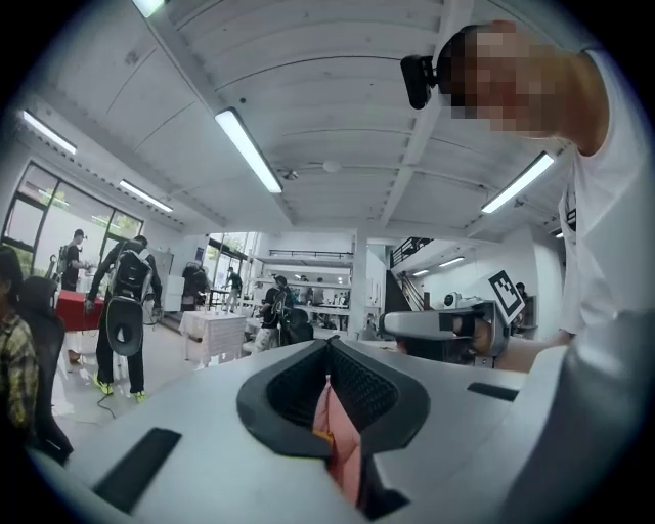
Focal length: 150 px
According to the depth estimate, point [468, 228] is 2.6m from the camera.
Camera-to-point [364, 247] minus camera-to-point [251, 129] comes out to 1.6m.
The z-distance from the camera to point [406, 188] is 2.1m.
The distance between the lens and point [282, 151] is 1.6m.
